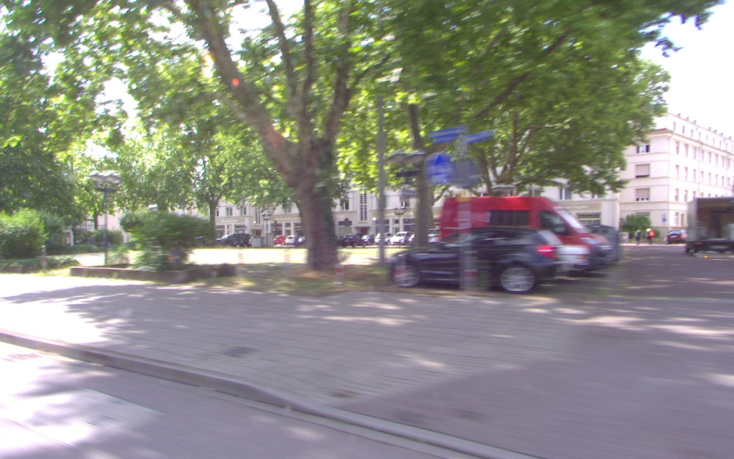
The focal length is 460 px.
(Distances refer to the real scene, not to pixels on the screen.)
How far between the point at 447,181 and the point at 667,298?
503 cm

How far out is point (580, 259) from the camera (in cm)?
1166

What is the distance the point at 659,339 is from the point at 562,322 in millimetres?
1356

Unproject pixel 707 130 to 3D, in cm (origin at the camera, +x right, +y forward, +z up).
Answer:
(5075, 7035, 1414)

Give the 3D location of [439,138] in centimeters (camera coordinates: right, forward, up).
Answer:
(150, 973, 181)

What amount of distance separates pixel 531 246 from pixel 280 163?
7385mm

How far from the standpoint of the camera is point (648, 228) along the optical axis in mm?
56570

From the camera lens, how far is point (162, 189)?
178 feet

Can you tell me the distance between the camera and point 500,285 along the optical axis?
397 inches

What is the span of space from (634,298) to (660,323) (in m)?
2.93

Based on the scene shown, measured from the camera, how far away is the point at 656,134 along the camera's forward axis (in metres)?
59.5

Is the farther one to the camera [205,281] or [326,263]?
[326,263]

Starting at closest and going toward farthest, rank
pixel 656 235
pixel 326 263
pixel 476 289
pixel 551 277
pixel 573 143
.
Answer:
pixel 551 277 < pixel 476 289 < pixel 326 263 < pixel 573 143 < pixel 656 235

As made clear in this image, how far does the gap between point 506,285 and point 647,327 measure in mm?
3276

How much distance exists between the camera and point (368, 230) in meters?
70.7

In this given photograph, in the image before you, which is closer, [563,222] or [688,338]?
[688,338]

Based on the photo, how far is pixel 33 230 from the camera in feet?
60.8

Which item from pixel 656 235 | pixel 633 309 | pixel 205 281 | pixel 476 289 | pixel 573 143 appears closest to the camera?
pixel 633 309

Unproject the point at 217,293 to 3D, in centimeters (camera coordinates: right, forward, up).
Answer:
(-349, 1061, -143)

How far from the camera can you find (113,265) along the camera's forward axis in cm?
1549

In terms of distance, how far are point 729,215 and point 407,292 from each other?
25.8 m

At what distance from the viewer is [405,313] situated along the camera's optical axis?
7974 mm
